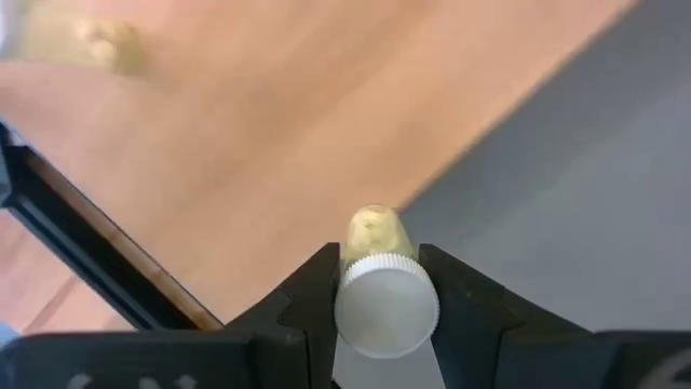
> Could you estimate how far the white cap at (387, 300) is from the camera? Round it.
That's 3 inches.
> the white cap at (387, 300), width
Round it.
Probably around 1 inch.
